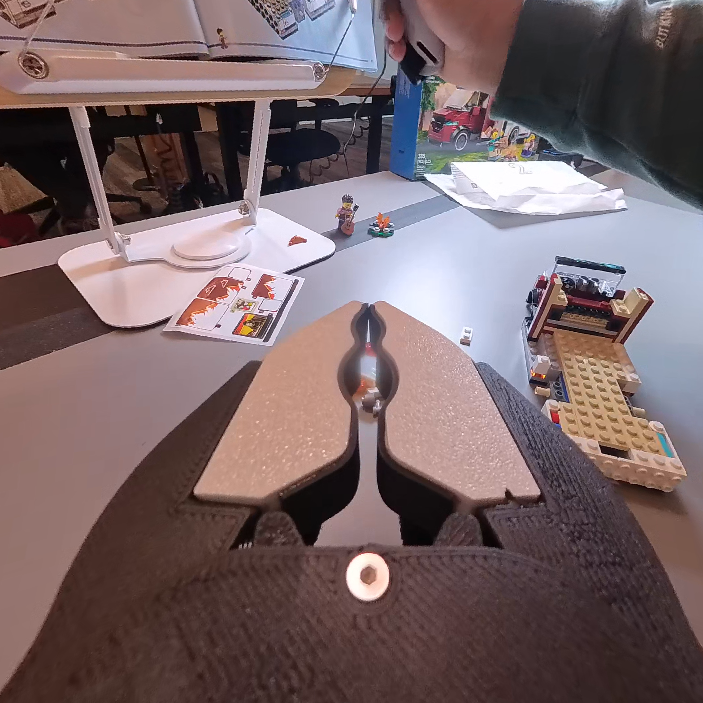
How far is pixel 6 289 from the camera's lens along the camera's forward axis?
31.4 cm

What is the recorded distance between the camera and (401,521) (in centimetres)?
17.8

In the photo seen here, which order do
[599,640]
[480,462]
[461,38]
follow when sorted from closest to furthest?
1. [599,640]
2. [480,462]
3. [461,38]

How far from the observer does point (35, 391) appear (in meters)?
0.234

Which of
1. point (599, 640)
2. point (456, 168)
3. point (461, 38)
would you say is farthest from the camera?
point (456, 168)

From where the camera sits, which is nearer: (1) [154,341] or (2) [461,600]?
(2) [461,600]

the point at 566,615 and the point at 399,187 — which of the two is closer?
the point at 566,615

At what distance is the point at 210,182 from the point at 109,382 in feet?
6.529

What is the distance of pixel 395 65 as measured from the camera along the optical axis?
1594 millimetres

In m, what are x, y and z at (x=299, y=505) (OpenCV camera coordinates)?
(-0.009, 0.028, 0.069)

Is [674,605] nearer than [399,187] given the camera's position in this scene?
Yes

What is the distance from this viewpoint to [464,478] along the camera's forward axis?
0.222 feet

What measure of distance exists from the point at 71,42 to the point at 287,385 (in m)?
0.250

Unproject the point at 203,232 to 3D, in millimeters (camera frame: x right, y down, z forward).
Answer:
(-156, -130, 387)

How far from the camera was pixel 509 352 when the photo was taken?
0.896 ft

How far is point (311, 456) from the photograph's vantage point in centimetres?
7.3

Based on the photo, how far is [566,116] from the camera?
228mm

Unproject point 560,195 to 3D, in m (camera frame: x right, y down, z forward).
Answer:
(0.304, -0.228, 0.492)

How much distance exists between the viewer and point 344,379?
0.094m

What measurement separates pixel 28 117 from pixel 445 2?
1571 millimetres

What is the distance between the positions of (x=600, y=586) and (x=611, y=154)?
0.289 m

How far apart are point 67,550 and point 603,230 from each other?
0.607 meters

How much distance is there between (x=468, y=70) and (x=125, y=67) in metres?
0.224
